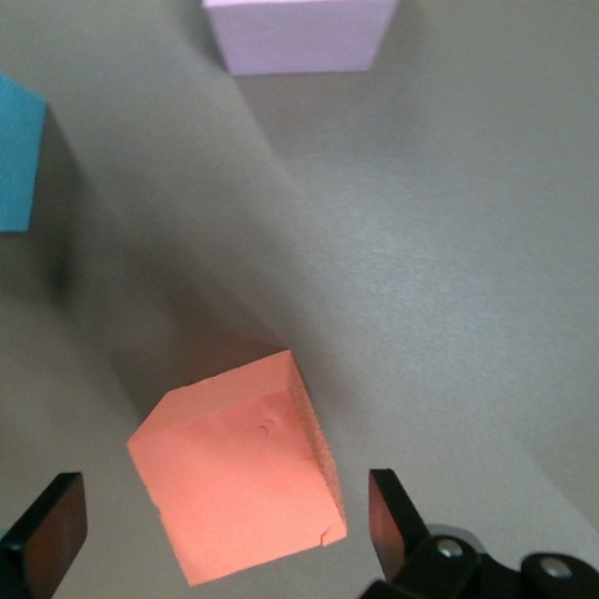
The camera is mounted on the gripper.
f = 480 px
Does the TCP fall short of the pink block at [266, 36] after 0.012 meters along its heading? True or false? -> true
I need to center on the pink block at [266, 36]. Shift left or right? Tell me briefly. -> Looks like right.
In the wrist camera image, does the gripper need to move up or down to point straight at the pink block at [266, 36]? Tell me briefly. -> Up, in the image.
